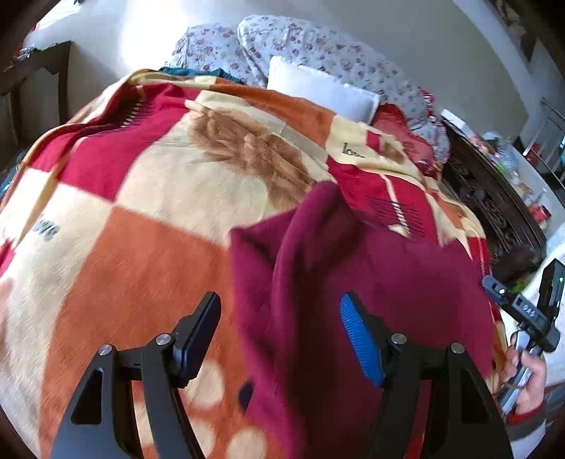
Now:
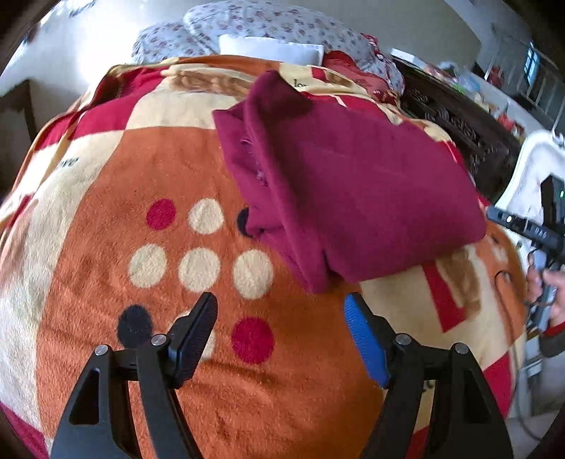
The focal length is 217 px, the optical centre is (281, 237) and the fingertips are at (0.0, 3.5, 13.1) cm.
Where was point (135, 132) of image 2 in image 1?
[127, 216]
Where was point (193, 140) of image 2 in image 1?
[199, 262]
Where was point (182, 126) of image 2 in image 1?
[187, 231]
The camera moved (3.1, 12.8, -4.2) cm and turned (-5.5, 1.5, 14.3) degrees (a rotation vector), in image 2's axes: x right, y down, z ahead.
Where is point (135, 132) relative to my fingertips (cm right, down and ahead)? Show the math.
Same point in image 1: (127, 216)
Lens distortion: too large to triangulate
Depth ≈ 19.5 cm
Right of the camera ≈ -17.5 cm
Down from the camera ≈ -12.6 cm
From the fingertips = (right, down, depth) − fingertips = (-17.5, -12.6, 19.5) − (0.0, 3.5, 13.1) = (-17.5, -16.1, 6.4) cm
Between the fingers? no
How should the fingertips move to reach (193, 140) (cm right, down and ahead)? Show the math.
Same point in image 1: (199, 262)
Lens distortion: too large to triangulate
Depth ≈ 21.0 cm
Right of the camera ≈ -9.7 cm
Down from the camera ≈ -10.8 cm
From the fingertips = (right, down, depth) − fingertips = (-9.7, -10.8, 21.0) − (0.0, 3.5, 13.1) = (-9.7, -14.3, 7.9) cm
Between the fingers? no
